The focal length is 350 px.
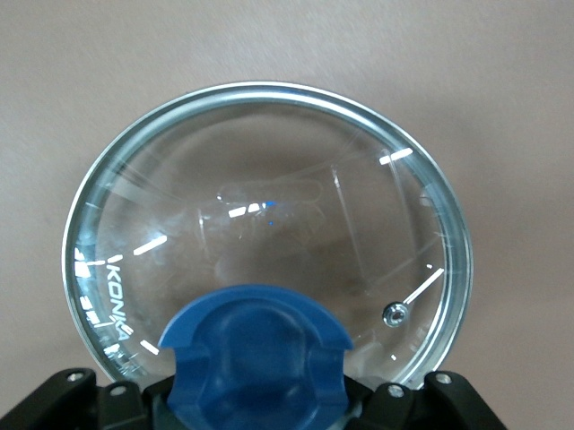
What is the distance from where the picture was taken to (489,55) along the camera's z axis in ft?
0.485

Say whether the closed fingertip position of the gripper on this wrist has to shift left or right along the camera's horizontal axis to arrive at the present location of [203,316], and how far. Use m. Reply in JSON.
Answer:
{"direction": "left", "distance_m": 0.018}

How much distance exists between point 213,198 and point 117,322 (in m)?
0.079

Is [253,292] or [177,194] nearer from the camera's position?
[253,292]

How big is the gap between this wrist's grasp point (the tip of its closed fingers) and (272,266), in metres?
0.040

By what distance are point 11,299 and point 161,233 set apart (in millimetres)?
99

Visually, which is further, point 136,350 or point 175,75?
point 136,350

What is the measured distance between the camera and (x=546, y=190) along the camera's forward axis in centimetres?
16.6

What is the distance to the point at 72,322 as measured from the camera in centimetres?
18.9

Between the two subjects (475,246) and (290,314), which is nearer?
(290,314)

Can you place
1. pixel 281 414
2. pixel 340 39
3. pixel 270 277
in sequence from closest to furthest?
1. pixel 281 414
2. pixel 340 39
3. pixel 270 277

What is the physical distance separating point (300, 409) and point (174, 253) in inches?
3.63

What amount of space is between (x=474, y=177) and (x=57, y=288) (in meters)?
0.219

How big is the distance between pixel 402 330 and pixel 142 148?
15.1 centimetres

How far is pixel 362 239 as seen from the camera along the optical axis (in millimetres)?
165

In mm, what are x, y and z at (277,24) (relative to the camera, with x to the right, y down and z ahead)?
(-5, -81, 144)

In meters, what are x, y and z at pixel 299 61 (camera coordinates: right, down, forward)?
(0.004, -0.067, 0.148)

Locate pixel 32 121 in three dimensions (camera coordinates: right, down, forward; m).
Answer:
(-0.117, -0.044, 0.156)

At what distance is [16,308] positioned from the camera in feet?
0.610

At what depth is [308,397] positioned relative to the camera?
0.355ft

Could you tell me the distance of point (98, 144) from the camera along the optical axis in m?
0.159

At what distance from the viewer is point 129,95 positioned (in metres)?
0.152

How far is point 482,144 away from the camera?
15.9 cm

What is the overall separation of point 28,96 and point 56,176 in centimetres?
3.6

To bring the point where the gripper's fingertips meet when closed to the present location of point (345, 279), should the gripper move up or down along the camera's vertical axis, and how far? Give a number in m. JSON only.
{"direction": "up", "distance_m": 0.032}

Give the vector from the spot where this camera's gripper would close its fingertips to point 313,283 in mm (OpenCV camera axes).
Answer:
(22, -31, 6)

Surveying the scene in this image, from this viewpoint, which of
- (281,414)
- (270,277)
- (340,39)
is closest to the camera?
(281,414)
